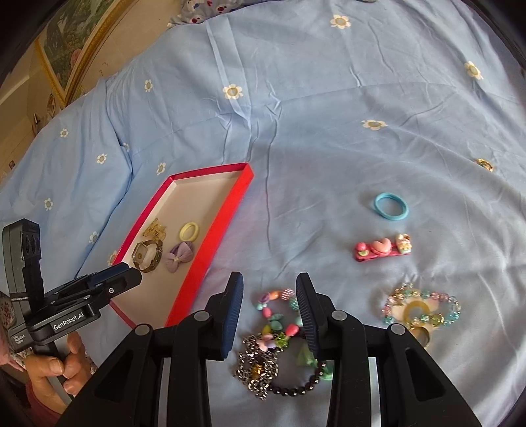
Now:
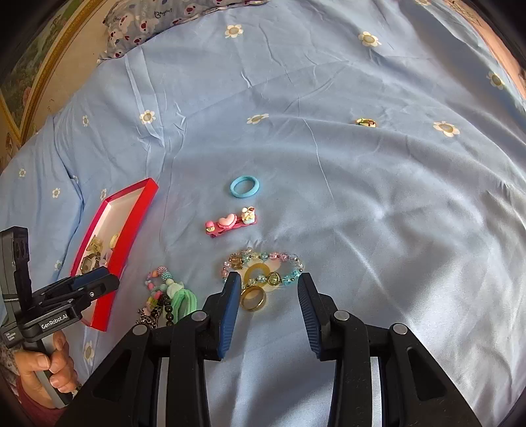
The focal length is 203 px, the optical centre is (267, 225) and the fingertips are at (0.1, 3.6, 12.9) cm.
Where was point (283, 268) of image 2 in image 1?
[441, 308]
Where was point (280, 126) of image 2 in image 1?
[409, 143]
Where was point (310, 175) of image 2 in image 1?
[455, 212]
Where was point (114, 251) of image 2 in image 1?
[194, 247]
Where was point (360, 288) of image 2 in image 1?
[493, 331]
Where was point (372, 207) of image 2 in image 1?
[501, 257]
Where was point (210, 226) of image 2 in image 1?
[363, 249]
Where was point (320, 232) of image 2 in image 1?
[469, 276]
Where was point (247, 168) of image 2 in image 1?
[387, 184]
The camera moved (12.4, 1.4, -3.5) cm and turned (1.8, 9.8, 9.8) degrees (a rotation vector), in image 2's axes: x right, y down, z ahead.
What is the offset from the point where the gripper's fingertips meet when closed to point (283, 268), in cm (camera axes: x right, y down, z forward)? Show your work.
In image 1: (441, 308)
Lens distortion: too large to triangulate
Depth ≈ 16.8 cm
Right of the camera = (x − centre x) × depth / focal length = (283 − 267) × 16.8 / 203 = 1.3 cm
Down from the camera = (y − centre y) × depth / focal length = (268 − 225) × 16.8 / 203 = 3.6 cm
Offset = (right, down, depth) − fingertips = (1.3, 3.6, 16.8) − (0.1, 3.6, 12.9) = (1.2, 0.0, 3.9) cm
Between the fingers? no
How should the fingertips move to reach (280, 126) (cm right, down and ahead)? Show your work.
In image 1: (409, 143)
Lens distortion: too large to triangulate
Depth ≈ 29.7 cm
Right of the camera ≈ 2.1 cm
Down from the camera ≈ -15.8 cm
Offset = (right, down, depth) − fingertips = (2.1, -15.8, 29.7) − (0.1, 3.6, 12.9) = (2.0, -19.4, 16.8) cm
Between the fingers? no
